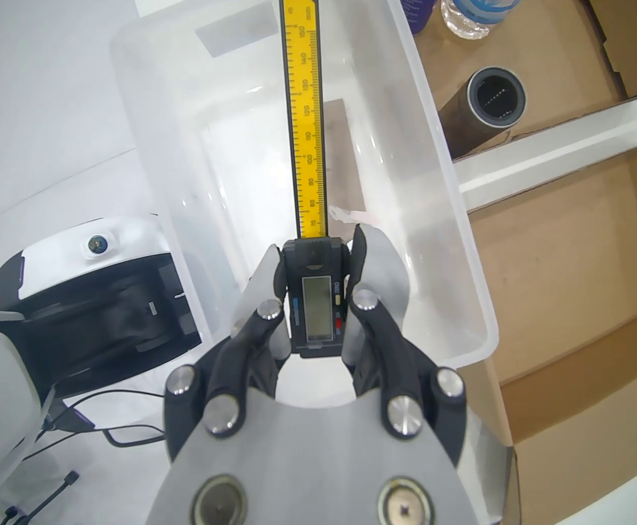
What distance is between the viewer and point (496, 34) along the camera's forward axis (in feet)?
0.747

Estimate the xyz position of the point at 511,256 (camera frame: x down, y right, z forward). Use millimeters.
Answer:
(-6, 209, 255)

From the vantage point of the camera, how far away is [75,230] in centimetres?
61.4

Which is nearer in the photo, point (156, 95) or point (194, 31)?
point (194, 31)

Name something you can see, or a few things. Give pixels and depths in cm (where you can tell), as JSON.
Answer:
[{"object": "dark cylindrical bushing", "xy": [488, 107], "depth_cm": 19.1}, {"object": "clear bin", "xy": [442, 161]}, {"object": "yellow-scaled digital caliper", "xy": [303, 145], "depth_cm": 10.8}]

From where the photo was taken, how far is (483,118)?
173 mm

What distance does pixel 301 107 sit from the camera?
10.2cm

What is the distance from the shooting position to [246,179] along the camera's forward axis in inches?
9.62

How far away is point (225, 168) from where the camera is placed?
243 mm

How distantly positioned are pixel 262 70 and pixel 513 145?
0.273 metres

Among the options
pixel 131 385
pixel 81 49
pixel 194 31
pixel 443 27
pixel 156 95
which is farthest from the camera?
pixel 81 49

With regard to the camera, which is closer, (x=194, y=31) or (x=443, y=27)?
(x=194, y=31)

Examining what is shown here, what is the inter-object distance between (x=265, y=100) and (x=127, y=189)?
99.5 centimetres

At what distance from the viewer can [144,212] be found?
92.8 centimetres

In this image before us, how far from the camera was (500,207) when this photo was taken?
0.250 metres

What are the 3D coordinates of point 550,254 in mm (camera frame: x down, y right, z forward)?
(-8, 256, 255)

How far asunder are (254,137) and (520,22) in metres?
0.318

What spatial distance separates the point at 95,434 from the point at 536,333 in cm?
155.4
